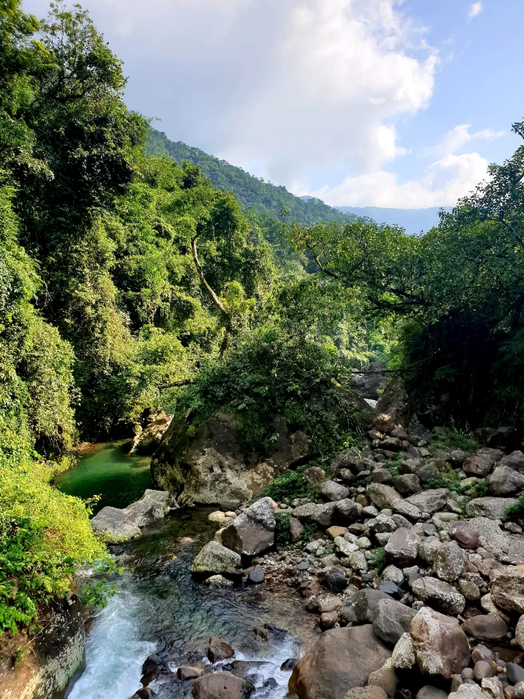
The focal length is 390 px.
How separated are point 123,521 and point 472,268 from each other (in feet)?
39.1

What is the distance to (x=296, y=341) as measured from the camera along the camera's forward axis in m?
14.4

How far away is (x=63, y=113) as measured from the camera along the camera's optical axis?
1873 cm

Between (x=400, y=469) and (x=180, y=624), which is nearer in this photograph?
(x=180, y=624)

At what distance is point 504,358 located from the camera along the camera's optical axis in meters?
11.0

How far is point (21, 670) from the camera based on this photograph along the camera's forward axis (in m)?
4.45

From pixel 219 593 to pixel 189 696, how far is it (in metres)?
2.45

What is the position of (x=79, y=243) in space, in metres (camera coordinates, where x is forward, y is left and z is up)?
(19.61, 9.23, 5.36)

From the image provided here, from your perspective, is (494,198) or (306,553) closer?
(306,553)

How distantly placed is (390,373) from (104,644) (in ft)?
46.8

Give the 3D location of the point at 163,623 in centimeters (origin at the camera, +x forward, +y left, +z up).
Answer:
(680, 174, -482)

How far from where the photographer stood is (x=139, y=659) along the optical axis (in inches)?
235

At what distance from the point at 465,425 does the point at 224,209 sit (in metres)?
26.7

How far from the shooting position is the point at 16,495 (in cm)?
553

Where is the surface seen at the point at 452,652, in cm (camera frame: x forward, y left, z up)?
(457, -225, -357)

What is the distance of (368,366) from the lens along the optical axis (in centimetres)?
3325

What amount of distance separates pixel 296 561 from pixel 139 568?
350 cm

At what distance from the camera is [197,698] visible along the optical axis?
5000 mm

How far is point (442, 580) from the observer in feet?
20.2

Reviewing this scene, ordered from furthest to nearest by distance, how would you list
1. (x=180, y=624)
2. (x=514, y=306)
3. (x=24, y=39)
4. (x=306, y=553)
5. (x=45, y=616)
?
(x=24, y=39) → (x=514, y=306) → (x=306, y=553) → (x=180, y=624) → (x=45, y=616)

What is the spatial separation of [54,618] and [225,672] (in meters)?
2.45

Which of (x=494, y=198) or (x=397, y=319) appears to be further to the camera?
(x=397, y=319)

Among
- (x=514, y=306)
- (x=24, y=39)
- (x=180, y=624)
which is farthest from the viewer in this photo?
(x=24, y=39)
